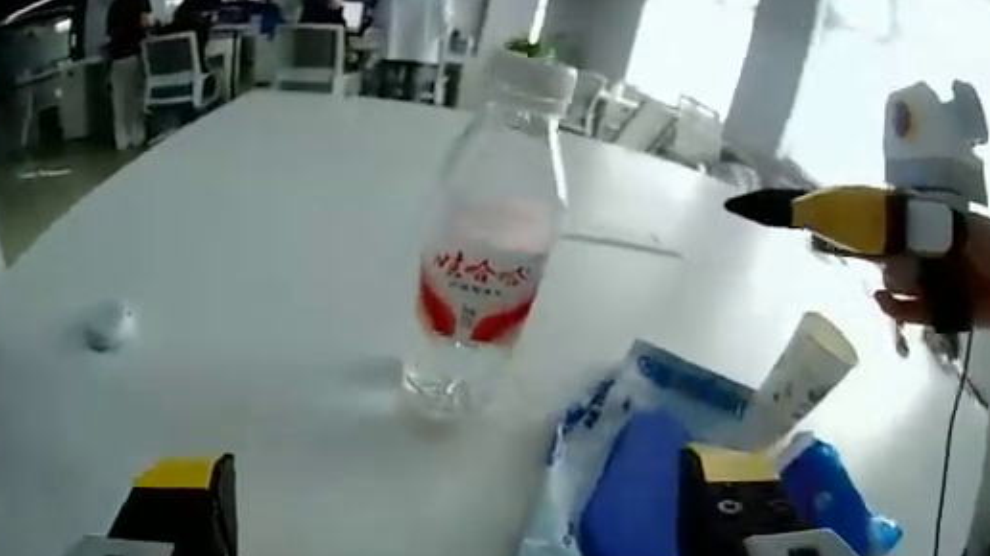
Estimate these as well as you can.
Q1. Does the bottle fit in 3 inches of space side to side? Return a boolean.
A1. true

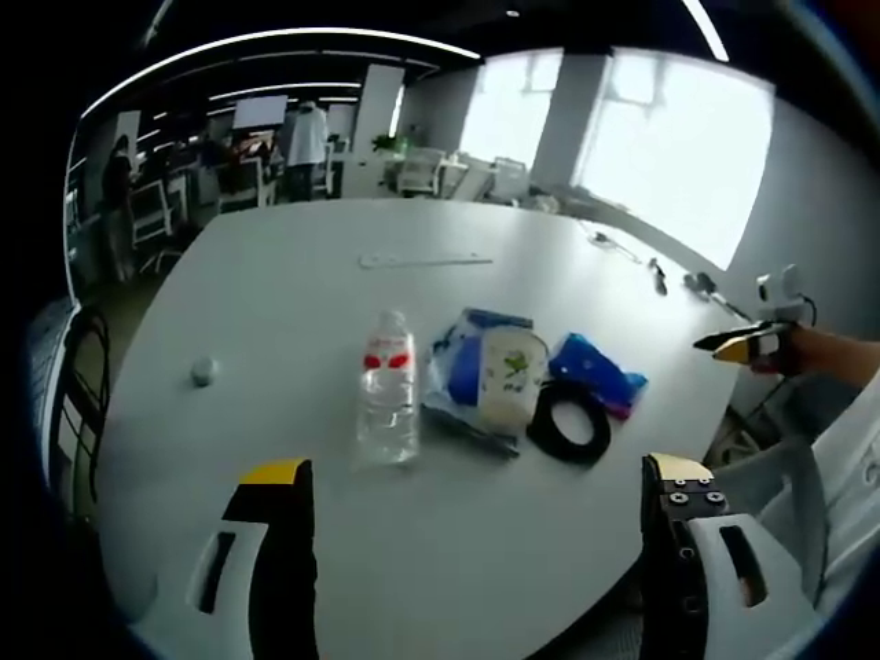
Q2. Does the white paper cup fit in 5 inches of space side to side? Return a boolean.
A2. true

